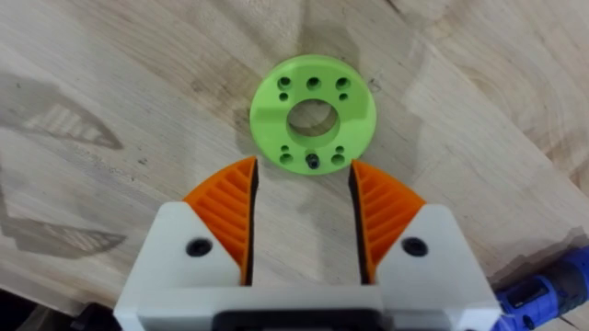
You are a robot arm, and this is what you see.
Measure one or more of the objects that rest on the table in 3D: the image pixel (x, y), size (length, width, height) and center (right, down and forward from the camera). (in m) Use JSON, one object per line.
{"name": "green round plastic disc", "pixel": [330, 80], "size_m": [0.084, 0.084, 0.021], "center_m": [0.013, -0.036, 0.239]}

